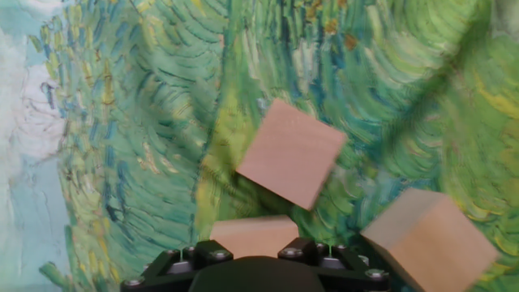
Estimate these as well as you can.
| width of the block at (287, 163) | 5.6 cm |
| the block at (287, 163) z distance from camera | 25.3 cm |
